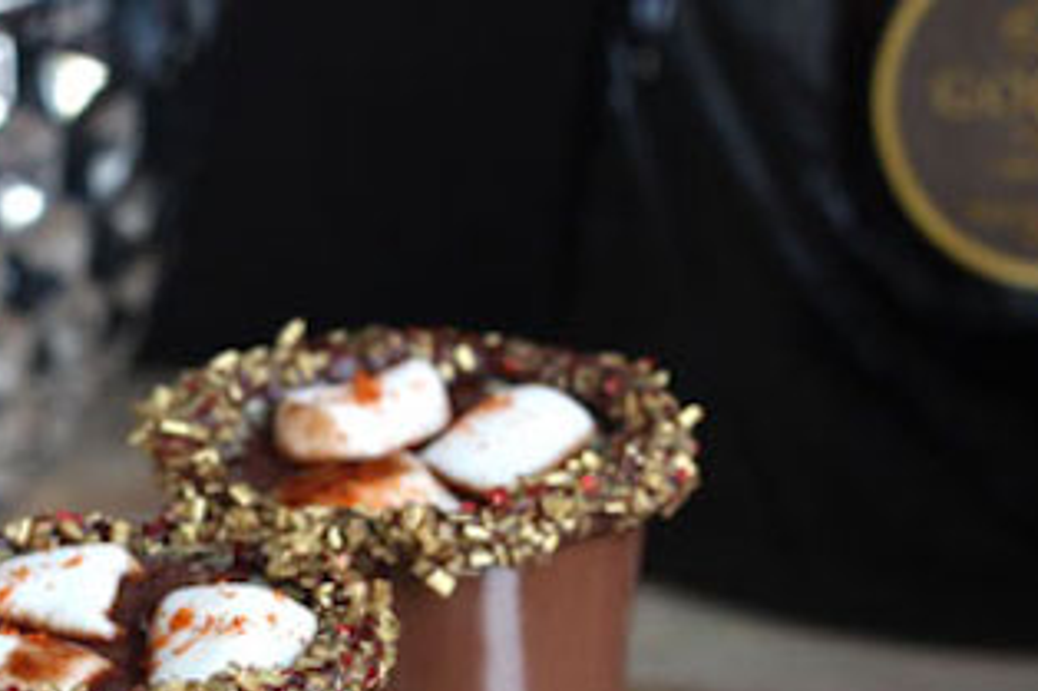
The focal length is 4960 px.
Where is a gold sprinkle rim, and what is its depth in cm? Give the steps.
Pixel: (421, 533)
Opposite edges: (130, 441), (699, 467)
Span in the image = √((699 − 130)² + (467 − 441)²) = 570 px
Real span ≈ 5.7 cm
Distance = focal length × real span / span in the image = 4960 × 5.7 / 570 = 49.6 cm
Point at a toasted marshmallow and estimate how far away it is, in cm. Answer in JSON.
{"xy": [8, 662], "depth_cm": 45.2}
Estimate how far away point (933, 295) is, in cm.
63.6
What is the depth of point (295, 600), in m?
0.467
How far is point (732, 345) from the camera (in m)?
0.655
